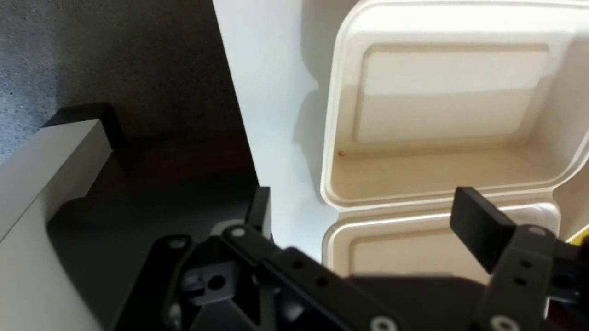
Looking through the camera, point <11, 126> is about 0.91 m away.
Point <397, 288> has a depth from the camera of 0.09 m.
When point <263, 305> and point <328, 68> are compared by camera distance, the farther is point <328, 68>.
Point <164, 42> sits 0.89 m from the camera.
The range from the camera to point <297, 177> is 0.30 m.
The distance from the camera to point <372, 315> is 0.07 m.
